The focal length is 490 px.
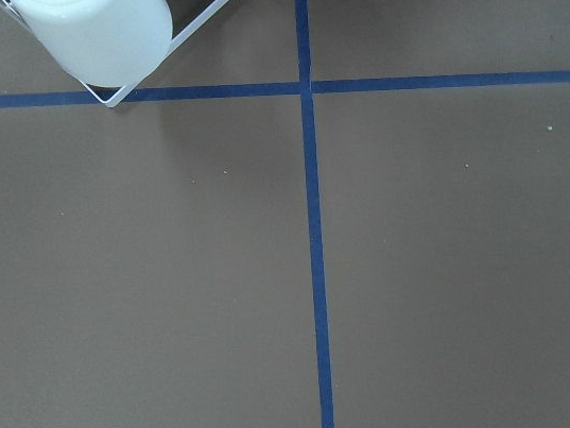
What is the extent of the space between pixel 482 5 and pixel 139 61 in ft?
0.958

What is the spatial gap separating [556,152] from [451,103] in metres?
0.098

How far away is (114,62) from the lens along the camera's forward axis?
11.02 inches

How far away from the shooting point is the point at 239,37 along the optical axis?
404 mm

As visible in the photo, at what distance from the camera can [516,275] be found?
1.341ft

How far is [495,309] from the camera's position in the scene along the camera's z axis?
16.04 inches

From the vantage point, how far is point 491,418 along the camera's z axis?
0.406 metres

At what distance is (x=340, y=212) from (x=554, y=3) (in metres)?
0.256

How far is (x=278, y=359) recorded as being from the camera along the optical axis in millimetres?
400

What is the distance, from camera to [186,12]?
401mm

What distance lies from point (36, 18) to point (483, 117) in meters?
0.334

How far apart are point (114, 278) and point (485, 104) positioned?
13.25 inches

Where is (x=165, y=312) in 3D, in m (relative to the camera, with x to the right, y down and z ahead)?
(-0.096, 0.079, 0.398)

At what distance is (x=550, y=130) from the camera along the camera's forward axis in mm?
412

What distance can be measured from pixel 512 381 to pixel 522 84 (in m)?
0.249

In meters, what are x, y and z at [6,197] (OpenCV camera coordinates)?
(-0.221, -0.014, 0.395)

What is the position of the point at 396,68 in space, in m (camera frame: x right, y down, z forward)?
(0.093, -0.121, 0.408)

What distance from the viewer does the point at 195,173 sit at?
401 mm
